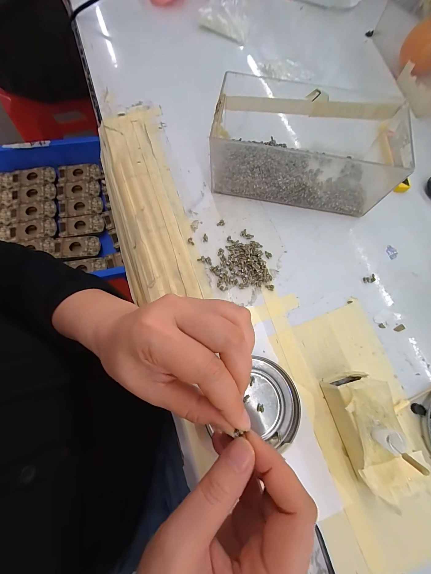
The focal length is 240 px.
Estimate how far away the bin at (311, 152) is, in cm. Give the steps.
Opposite edges: (210, 131), (415, 163)
Real size: about 22.3 cm
Size in the image = sqrt((415 - 210)^2 + (163 - 131)^2) = 207 px
Distance = focal length * real size / size in the image = 240 * 22.3 / 207 = 25.9 cm
